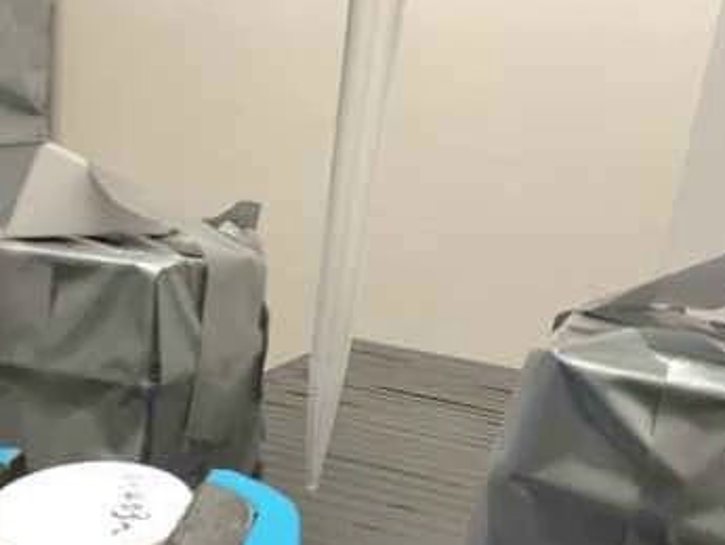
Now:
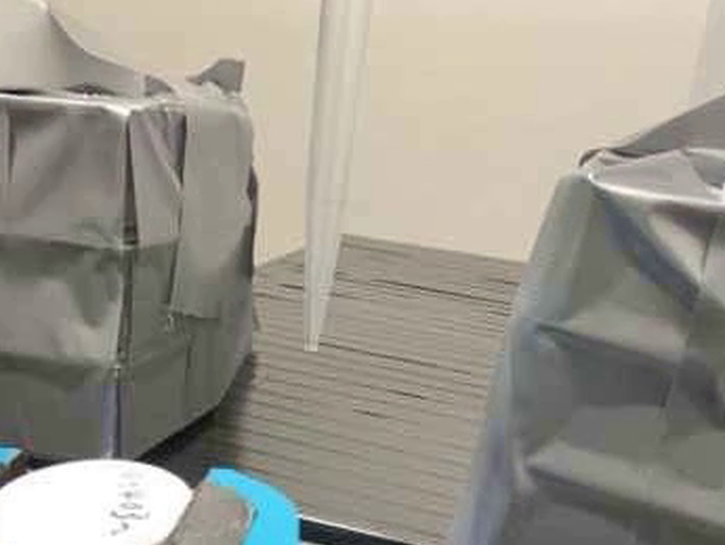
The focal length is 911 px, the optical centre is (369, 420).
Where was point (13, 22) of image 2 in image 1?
[58, 180]
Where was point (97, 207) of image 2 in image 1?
[126, 349]
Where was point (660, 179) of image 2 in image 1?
[616, 354]
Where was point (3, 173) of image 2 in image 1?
[43, 318]
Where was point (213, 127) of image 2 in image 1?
[231, 272]
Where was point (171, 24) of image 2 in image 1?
[192, 141]
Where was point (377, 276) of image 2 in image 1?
[379, 383]
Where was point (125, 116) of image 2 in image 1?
[154, 274]
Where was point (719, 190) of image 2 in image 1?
[666, 366]
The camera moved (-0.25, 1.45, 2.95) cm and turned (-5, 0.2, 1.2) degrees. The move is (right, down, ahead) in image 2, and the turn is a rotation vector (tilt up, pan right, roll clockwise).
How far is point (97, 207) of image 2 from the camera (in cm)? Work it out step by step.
Same point in image 1: (126, 349)
Lens distortion: small
Without the rotation = (126, 349) rotated by (5, -0.2, -1.2) degrees = (118, 273)
Disparity in y = 273 - 207 = 66 px
Pixels from centre = 273 - 420 = -147 px
Depth = (focal length · move down - pixels from centre · move ahead) / disparity = (911 · 1.45 - (-147) · 2.95) / 66 = (1320.95 - (-433.65)) / 66 = 1754.6 / 66 = 26.6 cm
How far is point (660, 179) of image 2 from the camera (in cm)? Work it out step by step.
Same point in image 1: (616, 354)
Lens distortion: small
Without the rotation = (616, 354) rotated by (5, -0.2, -1.2) degrees = (613, 268)
Disparity in y = 268 - 179 = 89 px
Pixels from centre = 268 - 420 = -152 px
Depth = (focal length · move down - pixels from centre · move ahead) / disparity = (911 · 1.45 - (-152) · 2.95) / 89 = (1320.95 - (-448.4)) / 89 = 1769.35 / 89 = 19.9 cm
